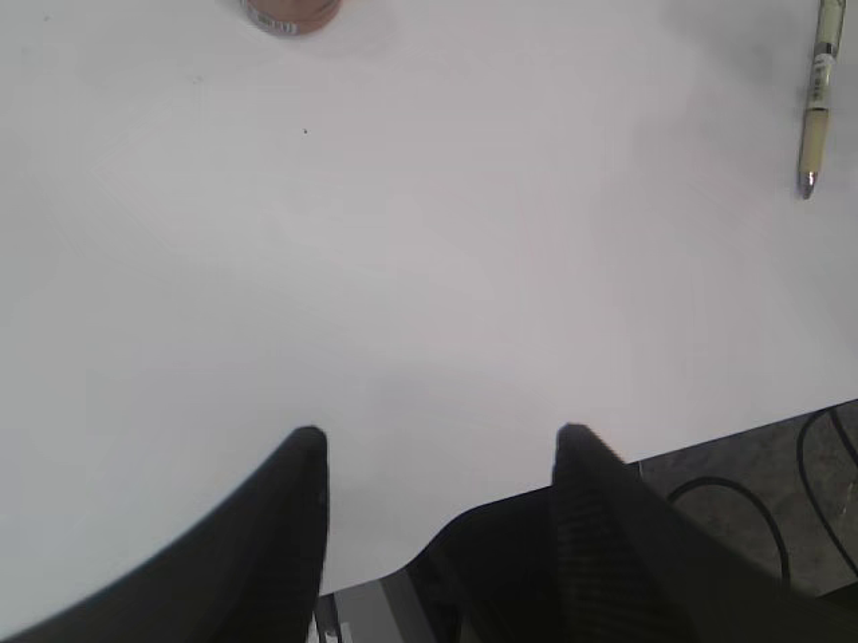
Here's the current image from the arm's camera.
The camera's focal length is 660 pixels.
Operator: Looking at the gripper, is the pen at (814, 150) off to its left or its right? Tell me briefly.
Robot: Hmm, right.
Operator: how much further does the gripper need to advance to be level with the pen at (814, 150)
Use centimeters. Tell me briefly.
Robot: Approximately 31.5 cm.
